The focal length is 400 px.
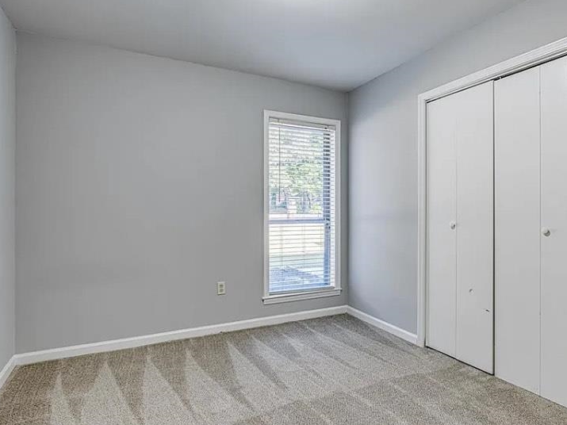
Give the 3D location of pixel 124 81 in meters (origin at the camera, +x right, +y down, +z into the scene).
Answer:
(-1.30, -1.08, 3.36)

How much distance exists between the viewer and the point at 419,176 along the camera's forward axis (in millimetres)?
3262

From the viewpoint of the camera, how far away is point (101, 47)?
10.8ft

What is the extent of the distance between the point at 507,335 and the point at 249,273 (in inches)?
88.0

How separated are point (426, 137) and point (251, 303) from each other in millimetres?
2200

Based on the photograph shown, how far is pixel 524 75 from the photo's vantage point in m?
2.42

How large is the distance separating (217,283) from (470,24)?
2925mm

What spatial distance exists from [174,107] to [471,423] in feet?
10.4

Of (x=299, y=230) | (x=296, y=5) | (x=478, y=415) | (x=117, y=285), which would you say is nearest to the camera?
(x=478, y=415)

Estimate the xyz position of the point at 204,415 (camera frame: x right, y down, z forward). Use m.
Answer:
(-0.43, 1.12, 2.25)

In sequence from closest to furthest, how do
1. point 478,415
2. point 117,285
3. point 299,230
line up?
point 478,415
point 117,285
point 299,230

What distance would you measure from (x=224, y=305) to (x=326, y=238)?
1.30 metres

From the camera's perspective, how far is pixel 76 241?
3.22 meters

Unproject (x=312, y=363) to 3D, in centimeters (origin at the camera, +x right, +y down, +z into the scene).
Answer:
(22, 112, 295)

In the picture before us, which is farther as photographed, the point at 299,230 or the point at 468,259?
the point at 299,230

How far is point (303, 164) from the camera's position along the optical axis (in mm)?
4137

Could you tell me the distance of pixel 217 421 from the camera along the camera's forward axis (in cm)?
217

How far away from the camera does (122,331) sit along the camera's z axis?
11.0 ft

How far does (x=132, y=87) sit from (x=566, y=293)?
346cm

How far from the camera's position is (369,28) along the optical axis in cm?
282

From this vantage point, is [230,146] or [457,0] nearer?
[457,0]

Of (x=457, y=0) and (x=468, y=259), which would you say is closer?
(x=457, y=0)

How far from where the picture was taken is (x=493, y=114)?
8.65 feet
